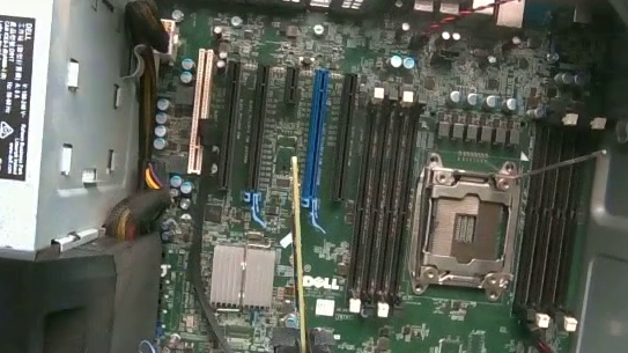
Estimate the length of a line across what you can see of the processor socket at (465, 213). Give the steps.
Physical size ~ 8.2 cm
Opposite edges: (458, 285), (470, 172)
Size in the image = sqrt((470 - 458)**2 + (285 - 172)**2) = 114 px
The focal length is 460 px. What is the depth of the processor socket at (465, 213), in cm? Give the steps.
Depth = focal length * physical size / size in the image = 460 * 8.2 / 114 = 33.1 cm
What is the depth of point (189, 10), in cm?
32.0
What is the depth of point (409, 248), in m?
0.329
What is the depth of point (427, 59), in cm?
32.4
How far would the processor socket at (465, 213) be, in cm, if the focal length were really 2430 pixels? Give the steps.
Depth = focal length * physical size / size in the image = 2430 * 8.2 / 114 = 174.8 cm
